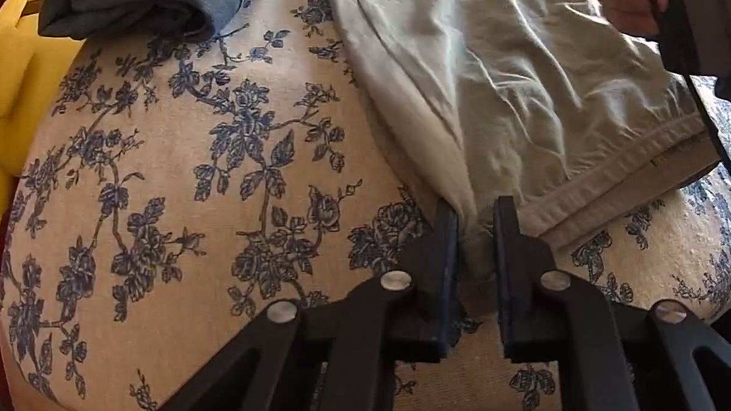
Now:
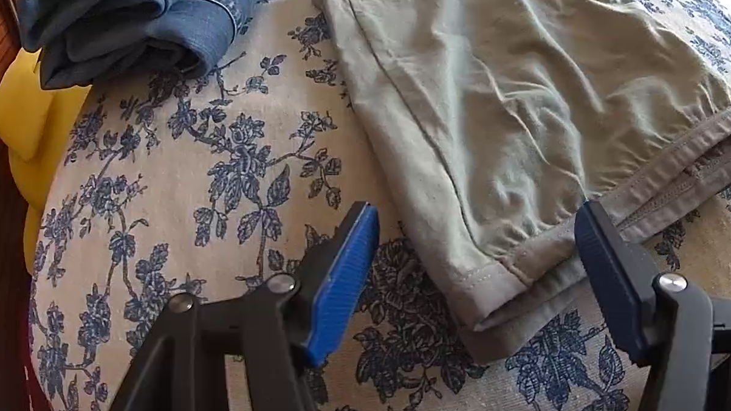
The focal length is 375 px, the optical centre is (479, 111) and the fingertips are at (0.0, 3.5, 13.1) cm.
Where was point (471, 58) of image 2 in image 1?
[465, 50]
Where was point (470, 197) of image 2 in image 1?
[468, 165]
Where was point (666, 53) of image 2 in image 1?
[639, 61]
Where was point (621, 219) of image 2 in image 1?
[596, 195]
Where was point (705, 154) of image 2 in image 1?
[670, 149]
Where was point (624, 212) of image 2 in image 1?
[598, 189]
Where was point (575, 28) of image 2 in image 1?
[557, 34]
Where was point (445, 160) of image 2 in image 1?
[453, 131]
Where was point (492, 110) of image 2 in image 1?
[485, 96]
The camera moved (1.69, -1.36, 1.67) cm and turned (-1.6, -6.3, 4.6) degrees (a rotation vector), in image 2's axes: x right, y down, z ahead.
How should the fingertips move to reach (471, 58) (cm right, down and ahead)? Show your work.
In image 1: (465, 50)
Lens distortion: small
Corrected for the turn = (465, 50) rotated by (1.6, 6.3, -4.6) degrees = (501, 39)
Parallax in x = 501 - 471 = 30 px
Pixels from centre = 501 - 479 = 22 px
Depth = (focal length * move right - pixels from centre * move ahead) / parallax = (375 * 1.69 - 22 * 1.67) / 30 = (633.75 - 36.74) / 30 = 597.01 / 30 = 19.9 cm
Right of the camera = (x - centre x) * depth / focal length = (471 - 479) * 19.9 / 375 = -0.4 cm
Down from the camera = (y - centre y) * depth / focal length = (58 - 111) * 19.9 / 375 = -2.8 cm
From the fingertips = (right, down, depth) - fingertips = (-0.4, -2.8, 19.9) - (0.0, 3.5, 13.1) = (-0.4, -6.3, 6.8) cm
Between the fingers? no
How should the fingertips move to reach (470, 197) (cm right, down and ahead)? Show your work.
In image 1: (468, 165)
Lens distortion: small
Corrected for the turn = (468, 165) rotated by (1.6, 6.3, -4.6) degrees = (513, 154)
Parallax in x = 513 - 470 = 43 px
Pixels from centre = 513 - 479 = 34 px
Depth = (focal length * move right - pixels from centre * move ahead) / parallax = (375 * 1.69 - 34 * 1.67) / 43 = (633.75 - 56.78) / 43 = 576.97 / 43 = 13.4 cm
Right of the camera = (x - centre x) * depth / focal length = (470 - 479) * 13.4 / 375 = -0.3 cm
Down from the camera = (y - centre y) * depth / focal length = (197 - 111) * 13.4 / 375 = 3.1 cm
From the fingertips = (right, down, depth) - fingertips = (-0.3, 3.1, 13.4) - (0.0, 3.5, 13.1) = (-0.3, -0.4, 0.3) cm
Between the fingers? yes
